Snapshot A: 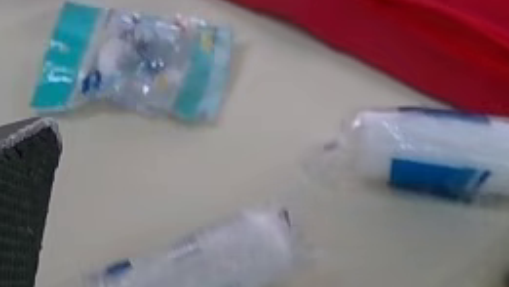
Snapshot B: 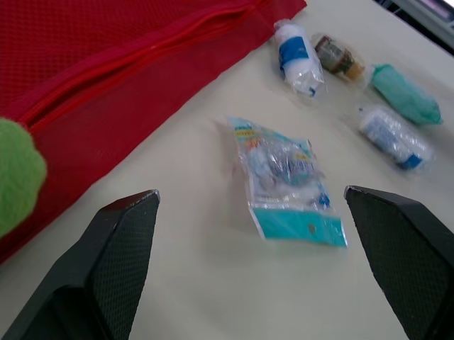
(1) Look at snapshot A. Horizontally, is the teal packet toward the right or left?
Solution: left
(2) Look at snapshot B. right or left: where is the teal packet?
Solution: right
